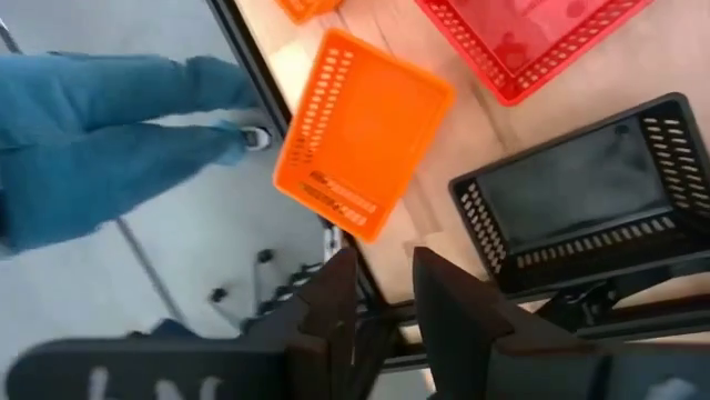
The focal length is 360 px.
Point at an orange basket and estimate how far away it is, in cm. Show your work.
Pixel: (375, 103)
Opposite edges: (317, 212), (393, 59)
Apparent size = √((393 − 317)² + (212 − 59)²) = 171 px
Actual size ≈ 15.5 cm
Depth = focal length × actual size ÷ apparent size = 360 × 15.5 ÷ 171 = 32.6 cm
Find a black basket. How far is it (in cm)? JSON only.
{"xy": [585, 210], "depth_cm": 30.5}
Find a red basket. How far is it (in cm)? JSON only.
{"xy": [518, 39], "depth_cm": 28.2}
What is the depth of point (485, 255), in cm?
31.4
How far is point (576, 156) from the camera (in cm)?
29.4
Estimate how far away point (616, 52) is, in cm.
26.3
